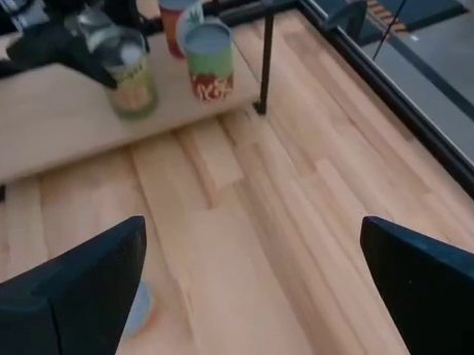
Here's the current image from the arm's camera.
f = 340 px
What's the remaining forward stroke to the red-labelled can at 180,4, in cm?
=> 42.2 cm
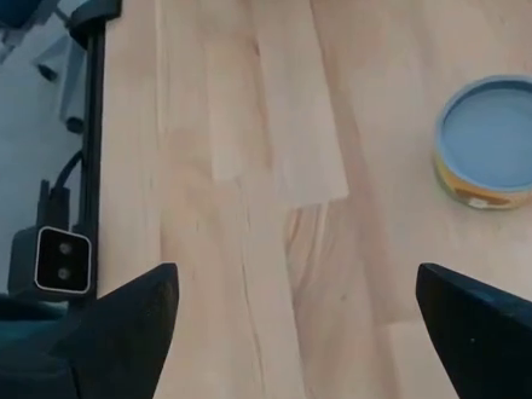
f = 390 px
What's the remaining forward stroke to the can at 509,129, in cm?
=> 10.5 cm
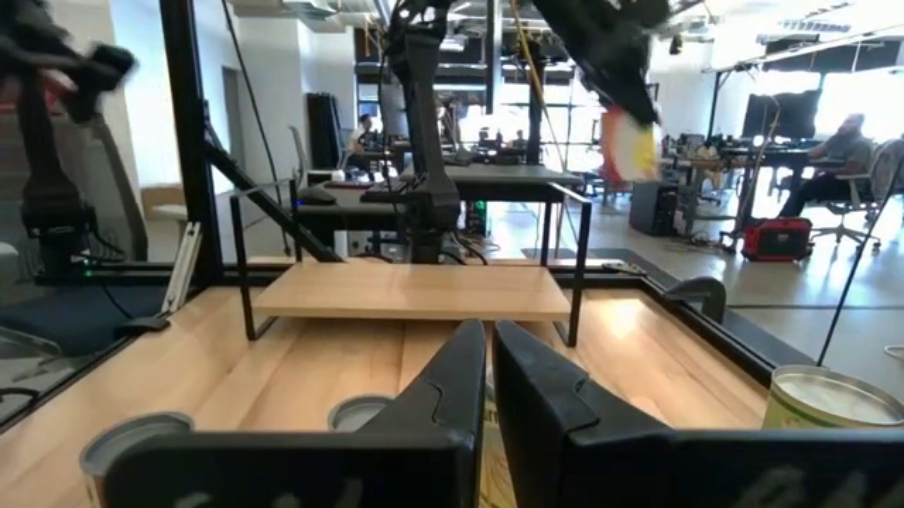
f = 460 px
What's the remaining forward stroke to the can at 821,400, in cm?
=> 14.3 cm
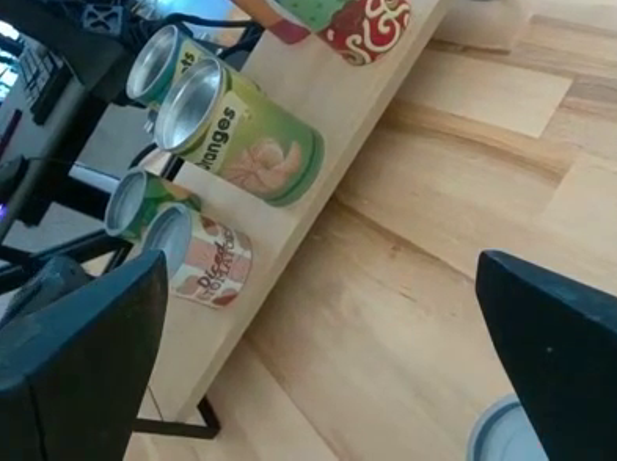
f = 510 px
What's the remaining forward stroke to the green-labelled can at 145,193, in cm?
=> 29.1 cm
